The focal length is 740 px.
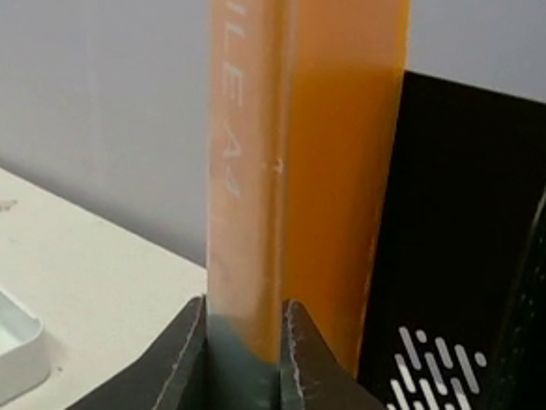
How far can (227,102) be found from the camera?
108 mm

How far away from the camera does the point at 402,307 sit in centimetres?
33.0

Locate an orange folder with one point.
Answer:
[337,58]

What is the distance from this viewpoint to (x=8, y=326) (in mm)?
571

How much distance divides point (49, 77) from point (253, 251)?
65.2 centimetres

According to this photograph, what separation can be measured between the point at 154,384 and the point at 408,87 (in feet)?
0.699

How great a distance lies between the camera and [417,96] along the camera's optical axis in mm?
287

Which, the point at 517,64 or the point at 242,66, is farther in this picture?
the point at 517,64

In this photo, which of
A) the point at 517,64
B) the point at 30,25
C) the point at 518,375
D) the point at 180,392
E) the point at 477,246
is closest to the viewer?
the point at 180,392

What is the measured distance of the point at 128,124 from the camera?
0.675 meters

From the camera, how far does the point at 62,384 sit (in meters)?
0.529

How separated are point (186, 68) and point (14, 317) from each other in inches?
9.39

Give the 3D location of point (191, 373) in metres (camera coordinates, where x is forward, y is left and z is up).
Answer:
(0.106, 0.012, -0.024)

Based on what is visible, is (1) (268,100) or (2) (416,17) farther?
(2) (416,17)

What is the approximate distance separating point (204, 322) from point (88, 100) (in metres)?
0.601

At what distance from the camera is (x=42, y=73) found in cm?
72.1

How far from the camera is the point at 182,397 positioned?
96 millimetres

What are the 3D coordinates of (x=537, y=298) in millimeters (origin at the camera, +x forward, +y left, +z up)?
(301, -110, -39)
